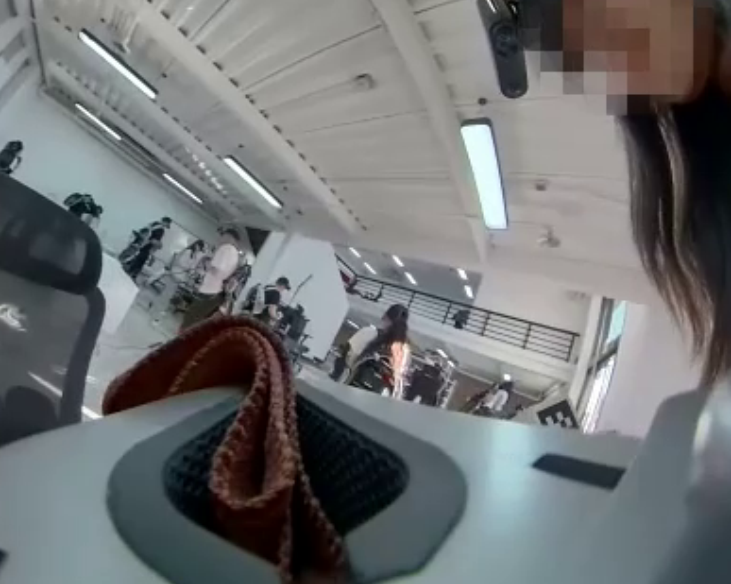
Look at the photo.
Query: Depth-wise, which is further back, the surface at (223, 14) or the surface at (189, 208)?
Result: The surface at (189, 208).
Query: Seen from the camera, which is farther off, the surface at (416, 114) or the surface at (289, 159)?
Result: The surface at (289, 159).
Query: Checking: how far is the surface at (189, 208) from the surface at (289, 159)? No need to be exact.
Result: 3.1 m.
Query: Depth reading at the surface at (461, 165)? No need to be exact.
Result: 2.3 m.
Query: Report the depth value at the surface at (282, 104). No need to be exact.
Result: 2.4 m.
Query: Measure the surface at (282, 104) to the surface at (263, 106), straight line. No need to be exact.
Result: 0.3 m.
